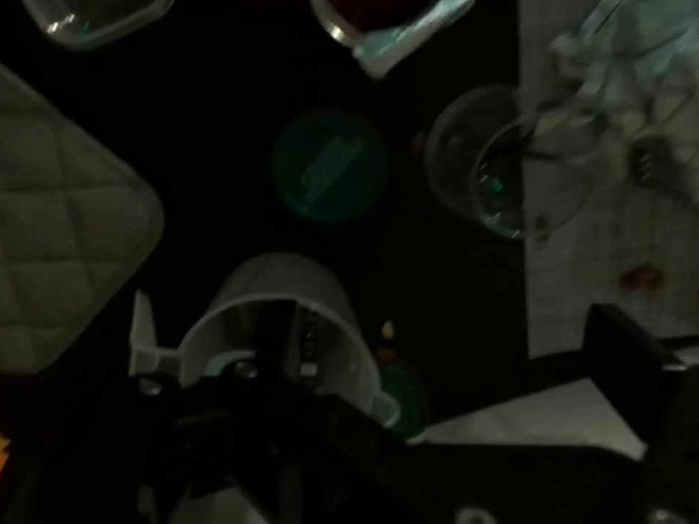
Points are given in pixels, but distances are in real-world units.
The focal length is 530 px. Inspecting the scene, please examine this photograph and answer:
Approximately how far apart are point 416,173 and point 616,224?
168 mm

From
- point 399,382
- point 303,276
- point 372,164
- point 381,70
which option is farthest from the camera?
point 399,382

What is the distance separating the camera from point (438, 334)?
0.454 metres

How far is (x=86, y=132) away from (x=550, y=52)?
0.323 metres

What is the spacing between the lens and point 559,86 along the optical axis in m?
0.378

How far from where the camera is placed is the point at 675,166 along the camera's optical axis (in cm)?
35.9

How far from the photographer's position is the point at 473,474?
3.26 inches

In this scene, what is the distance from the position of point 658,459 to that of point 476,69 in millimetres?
334

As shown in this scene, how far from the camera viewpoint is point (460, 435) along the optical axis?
0.475 m

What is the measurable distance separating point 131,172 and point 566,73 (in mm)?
309

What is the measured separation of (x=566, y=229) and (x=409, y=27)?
0.715 feet

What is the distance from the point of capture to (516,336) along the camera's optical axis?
1.512 feet

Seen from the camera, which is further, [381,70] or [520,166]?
[520,166]

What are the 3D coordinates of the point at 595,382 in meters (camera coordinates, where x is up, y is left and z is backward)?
(-0.034, -0.070, -0.154)

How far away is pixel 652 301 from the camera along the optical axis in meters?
0.457

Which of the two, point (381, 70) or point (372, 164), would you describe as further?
point (372, 164)

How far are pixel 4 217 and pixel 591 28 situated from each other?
424mm

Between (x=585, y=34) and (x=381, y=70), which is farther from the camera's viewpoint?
(x=585, y=34)

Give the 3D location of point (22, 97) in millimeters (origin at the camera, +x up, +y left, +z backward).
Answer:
(109, 216, -349)

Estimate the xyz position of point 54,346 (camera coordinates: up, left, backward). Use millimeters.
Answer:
(-67, 234, -419)

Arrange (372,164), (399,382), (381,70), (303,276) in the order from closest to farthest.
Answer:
(381,70)
(303,276)
(372,164)
(399,382)

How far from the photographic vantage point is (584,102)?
0.367 metres

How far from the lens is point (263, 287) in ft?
1.043
